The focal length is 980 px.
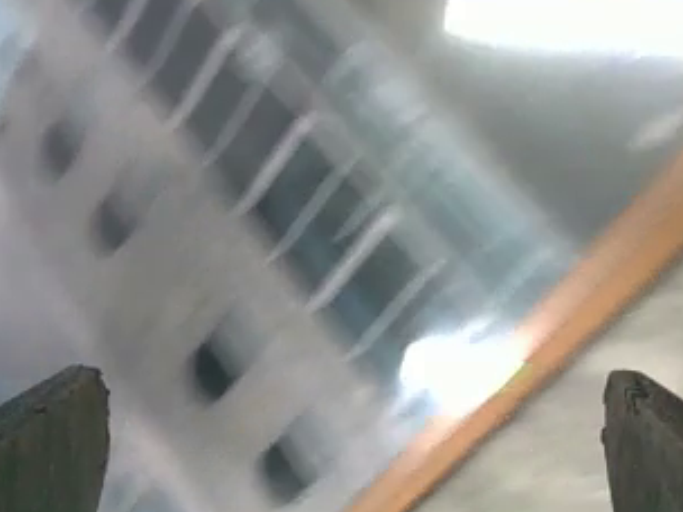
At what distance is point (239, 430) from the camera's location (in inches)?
11.00

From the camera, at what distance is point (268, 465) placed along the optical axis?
274 millimetres

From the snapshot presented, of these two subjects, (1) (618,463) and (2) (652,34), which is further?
(2) (652,34)

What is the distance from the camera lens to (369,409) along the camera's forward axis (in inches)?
9.82

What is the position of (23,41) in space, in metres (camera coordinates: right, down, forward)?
(-0.105, -0.071, 0.328)

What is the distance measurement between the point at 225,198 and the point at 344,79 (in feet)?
0.171

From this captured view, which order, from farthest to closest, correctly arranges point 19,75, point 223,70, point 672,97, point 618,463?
1. point 19,75
2. point 223,70
3. point 672,97
4. point 618,463

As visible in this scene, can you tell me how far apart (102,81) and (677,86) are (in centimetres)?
18.0

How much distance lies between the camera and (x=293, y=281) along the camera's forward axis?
26.2 cm

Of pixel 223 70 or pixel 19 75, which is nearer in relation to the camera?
pixel 223 70

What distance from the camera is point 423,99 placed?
0.764ft

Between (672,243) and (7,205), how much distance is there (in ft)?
0.767

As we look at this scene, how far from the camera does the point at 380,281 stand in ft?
0.802

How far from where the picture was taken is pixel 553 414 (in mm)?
222

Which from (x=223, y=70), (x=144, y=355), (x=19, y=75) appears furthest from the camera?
(x=19, y=75)

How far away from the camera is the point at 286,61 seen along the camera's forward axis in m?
0.258

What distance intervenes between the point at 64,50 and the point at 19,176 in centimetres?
4.8

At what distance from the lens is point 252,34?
0.867ft

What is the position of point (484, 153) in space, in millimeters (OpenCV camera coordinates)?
(33, -23, 223)

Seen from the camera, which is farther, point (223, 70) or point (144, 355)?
point (144, 355)

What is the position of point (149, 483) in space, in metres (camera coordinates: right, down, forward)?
(-0.060, 0.071, 0.306)

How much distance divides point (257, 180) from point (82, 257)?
0.081 metres
